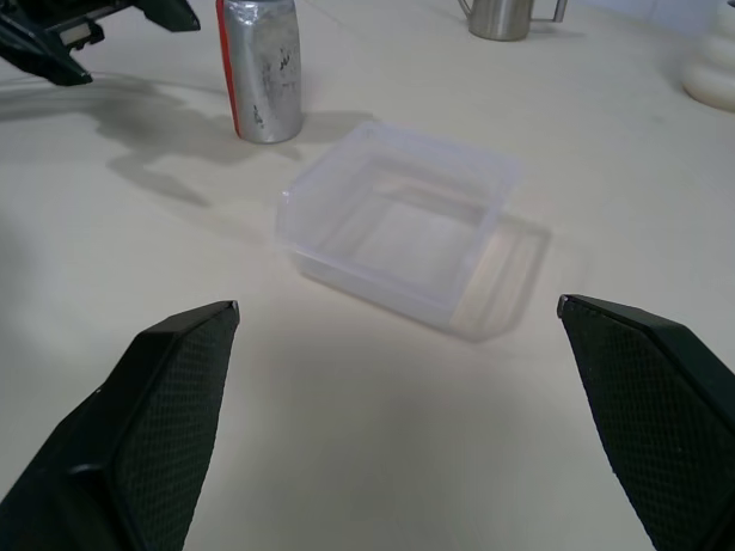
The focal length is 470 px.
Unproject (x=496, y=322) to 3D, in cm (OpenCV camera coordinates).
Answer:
(6.8, 2.5, 24.9)

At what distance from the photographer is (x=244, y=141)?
376 millimetres

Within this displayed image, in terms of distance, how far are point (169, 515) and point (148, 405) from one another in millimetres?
18

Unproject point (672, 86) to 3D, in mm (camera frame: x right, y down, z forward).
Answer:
(321, -199, 488)

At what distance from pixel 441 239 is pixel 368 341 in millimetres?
94

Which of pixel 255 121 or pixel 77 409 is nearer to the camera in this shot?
pixel 77 409

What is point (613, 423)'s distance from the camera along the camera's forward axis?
8.3cm

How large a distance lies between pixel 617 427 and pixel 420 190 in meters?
0.27

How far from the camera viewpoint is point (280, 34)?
326 mm

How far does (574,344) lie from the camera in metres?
0.10

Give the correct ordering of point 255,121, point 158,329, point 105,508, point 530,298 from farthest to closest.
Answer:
point 255,121 > point 530,298 > point 158,329 > point 105,508

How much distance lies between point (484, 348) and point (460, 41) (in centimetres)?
46.6

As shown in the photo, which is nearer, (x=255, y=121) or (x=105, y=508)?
(x=105, y=508)

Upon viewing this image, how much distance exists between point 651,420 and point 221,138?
37.3 cm

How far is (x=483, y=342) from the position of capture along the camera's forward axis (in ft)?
0.78

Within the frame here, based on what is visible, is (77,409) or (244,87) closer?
(77,409)

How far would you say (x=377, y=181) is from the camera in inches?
13.45

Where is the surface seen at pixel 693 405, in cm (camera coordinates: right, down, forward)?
(4.4, 1.8, 6.3)

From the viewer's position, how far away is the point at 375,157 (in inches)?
14.05

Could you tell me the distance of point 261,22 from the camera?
1.024ft

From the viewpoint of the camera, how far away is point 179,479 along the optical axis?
0.231 ft

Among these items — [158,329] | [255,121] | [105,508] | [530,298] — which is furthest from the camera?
[255,121]

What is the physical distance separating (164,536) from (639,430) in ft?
0.24
